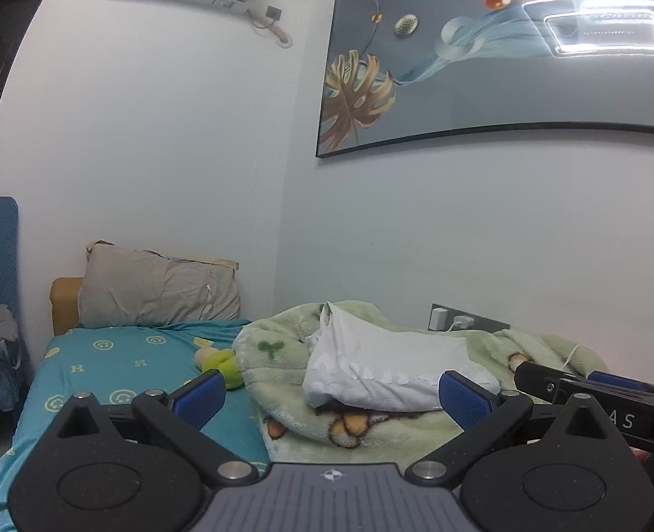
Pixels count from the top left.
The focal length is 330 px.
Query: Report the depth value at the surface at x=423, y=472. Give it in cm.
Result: 5.5
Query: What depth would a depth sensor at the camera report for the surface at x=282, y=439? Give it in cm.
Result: 46.7
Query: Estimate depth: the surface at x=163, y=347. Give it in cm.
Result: 99.8
